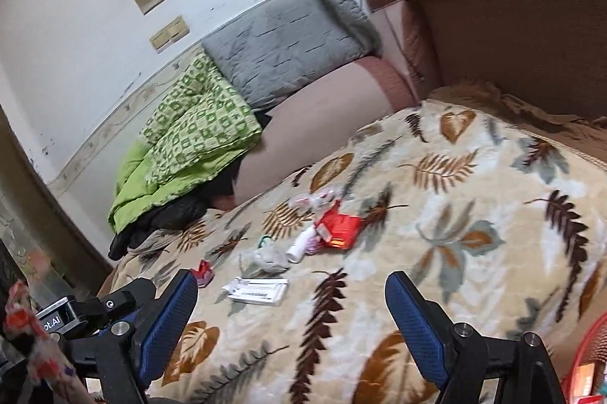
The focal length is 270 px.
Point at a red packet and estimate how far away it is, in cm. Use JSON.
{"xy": [338, 229], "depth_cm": 46.3}
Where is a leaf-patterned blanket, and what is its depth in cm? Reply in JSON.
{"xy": [504, 225], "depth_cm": 28.3}
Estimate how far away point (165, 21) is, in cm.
86.9
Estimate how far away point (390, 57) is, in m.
0.824
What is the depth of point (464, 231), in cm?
32.3
